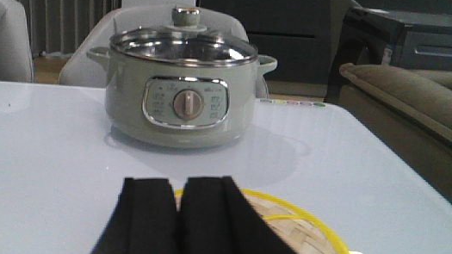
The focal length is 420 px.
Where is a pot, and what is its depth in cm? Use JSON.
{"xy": [181, 86], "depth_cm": 58.3}
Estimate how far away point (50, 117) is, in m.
0.740
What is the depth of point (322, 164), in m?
0.638
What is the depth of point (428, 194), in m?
0.578
